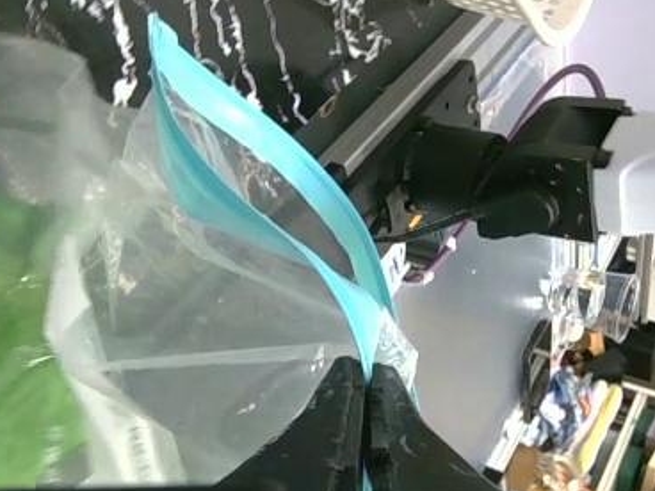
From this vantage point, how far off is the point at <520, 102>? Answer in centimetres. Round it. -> 66cm
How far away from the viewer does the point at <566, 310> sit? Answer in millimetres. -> 899mm
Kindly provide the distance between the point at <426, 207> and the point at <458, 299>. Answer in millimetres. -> 180mm
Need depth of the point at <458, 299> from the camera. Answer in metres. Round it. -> 0.64m
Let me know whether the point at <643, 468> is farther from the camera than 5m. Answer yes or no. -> no
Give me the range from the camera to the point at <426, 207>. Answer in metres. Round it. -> 0.48m
